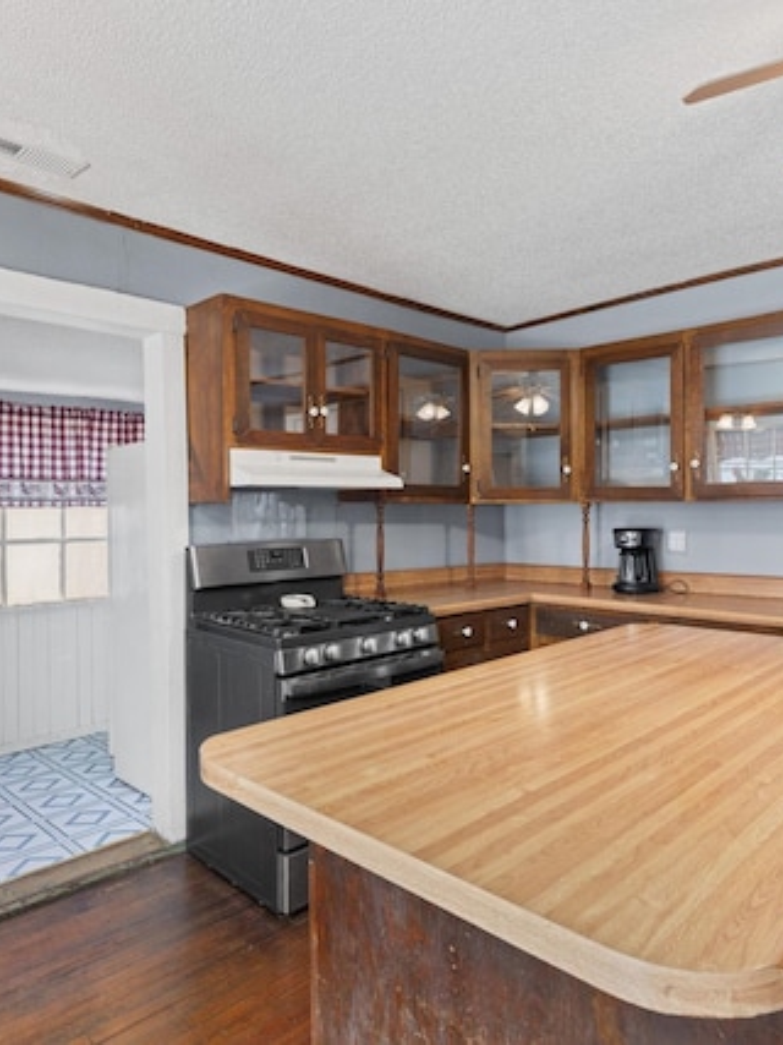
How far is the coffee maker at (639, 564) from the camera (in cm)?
356.8
